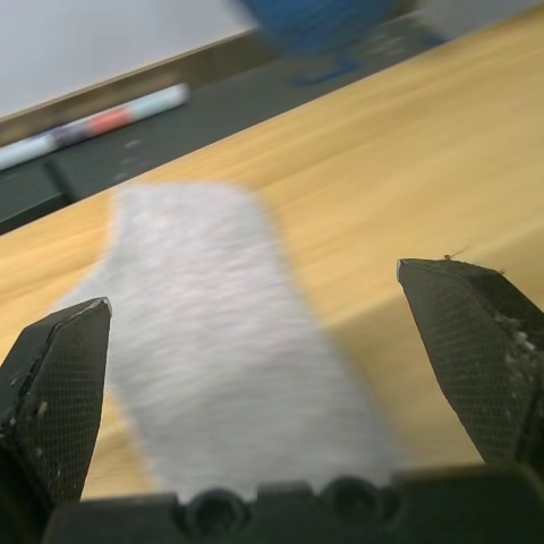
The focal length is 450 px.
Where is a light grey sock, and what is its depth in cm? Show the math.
Pixel: (239, 397)
Edges: (123, 409), (305, 305)
Apparent size = √((305 − 123)² + (409 − 305)²) = 210 px
True size ≈ 7.7 cm
Depth = focal length × true size ÷ apparent size = 450 × 7.7 ÷ 210 = 16.5 cm
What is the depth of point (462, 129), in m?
0.21
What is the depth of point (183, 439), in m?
0.15
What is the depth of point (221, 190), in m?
0.21
